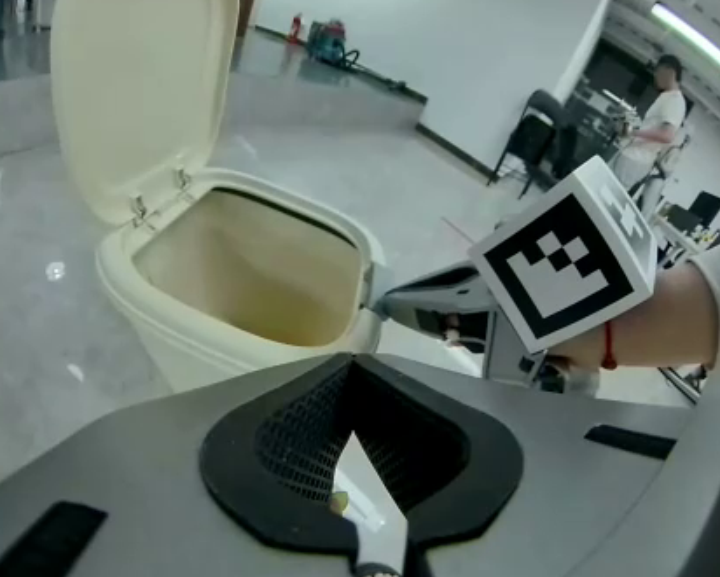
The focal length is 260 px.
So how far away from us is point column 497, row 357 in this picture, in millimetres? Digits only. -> 152
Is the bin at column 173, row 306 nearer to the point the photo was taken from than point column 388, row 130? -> yep
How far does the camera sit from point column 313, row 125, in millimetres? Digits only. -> 1482
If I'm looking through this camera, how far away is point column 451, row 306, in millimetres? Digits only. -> 174
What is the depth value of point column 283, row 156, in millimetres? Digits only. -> 1099
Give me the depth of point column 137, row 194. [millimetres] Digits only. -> 195
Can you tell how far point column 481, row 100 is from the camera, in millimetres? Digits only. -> 1924
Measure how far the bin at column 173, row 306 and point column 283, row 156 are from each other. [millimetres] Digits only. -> 1142
